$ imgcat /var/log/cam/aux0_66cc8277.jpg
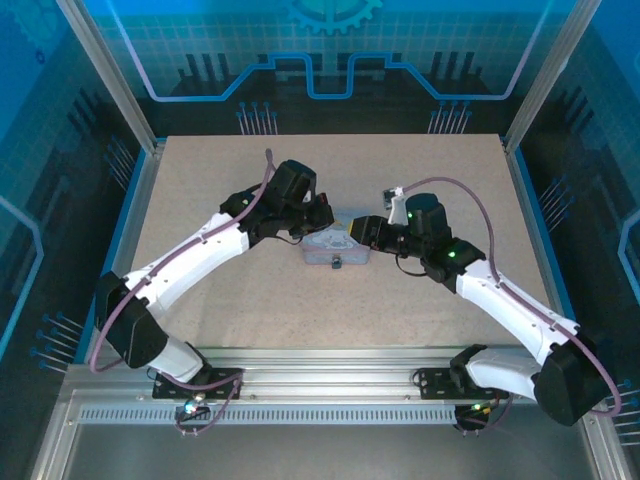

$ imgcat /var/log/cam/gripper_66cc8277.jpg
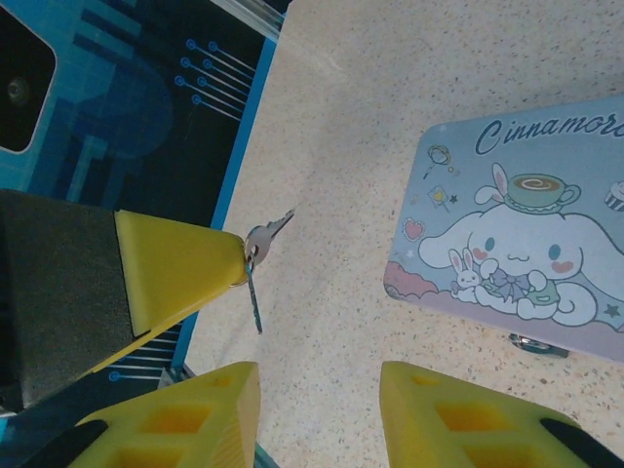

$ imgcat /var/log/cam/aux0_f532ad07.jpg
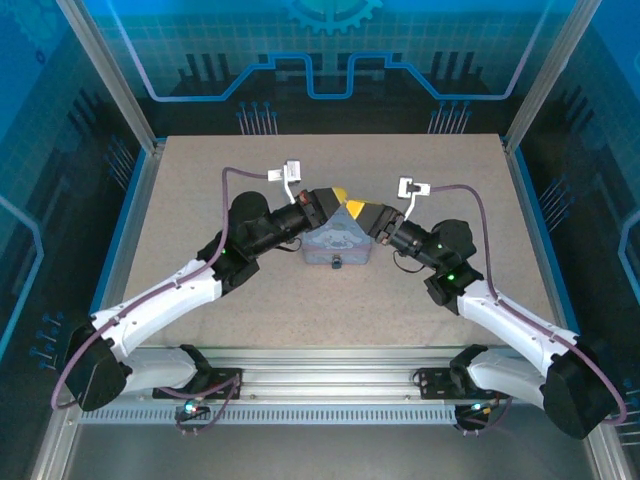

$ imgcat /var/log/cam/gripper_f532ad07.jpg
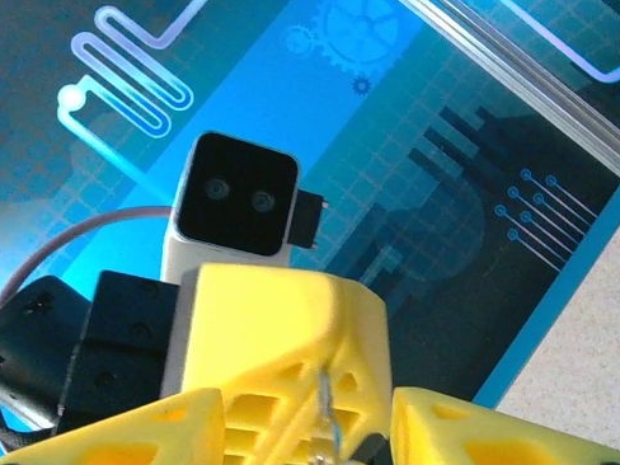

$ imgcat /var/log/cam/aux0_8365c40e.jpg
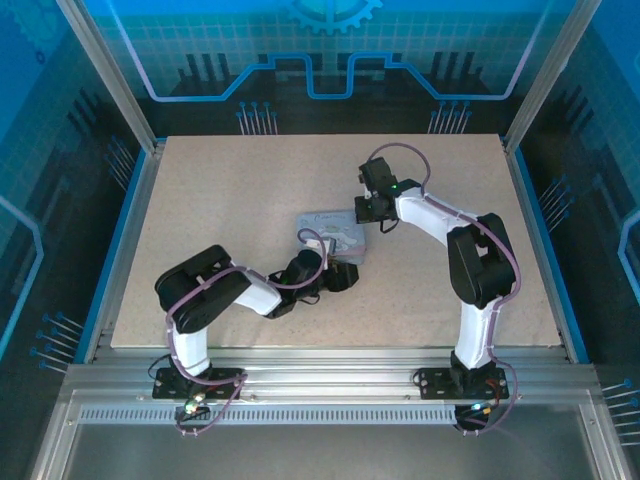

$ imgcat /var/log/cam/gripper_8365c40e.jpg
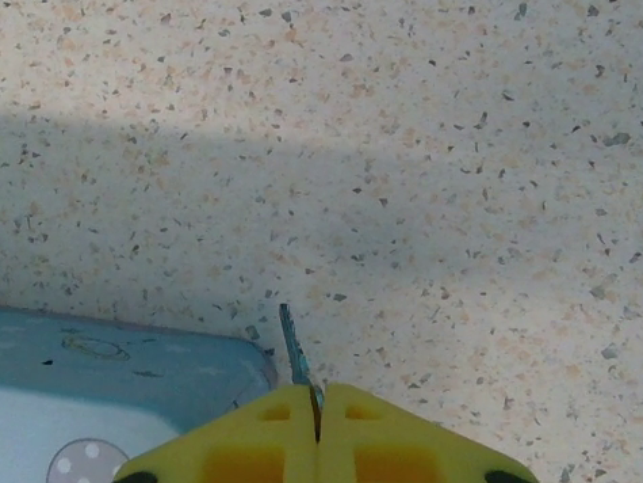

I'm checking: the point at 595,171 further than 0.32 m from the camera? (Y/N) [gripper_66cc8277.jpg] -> N
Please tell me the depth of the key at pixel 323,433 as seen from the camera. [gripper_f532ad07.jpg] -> 0.11 m, roughly.
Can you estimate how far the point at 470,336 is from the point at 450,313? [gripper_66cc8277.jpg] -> 0.08 m
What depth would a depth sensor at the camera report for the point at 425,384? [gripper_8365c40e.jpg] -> Its depth is about 0.16 m.
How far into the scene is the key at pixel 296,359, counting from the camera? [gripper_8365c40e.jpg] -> It's about 0.16 m away.
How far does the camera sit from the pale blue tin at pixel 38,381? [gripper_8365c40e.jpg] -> About 0.09 m from the camera.
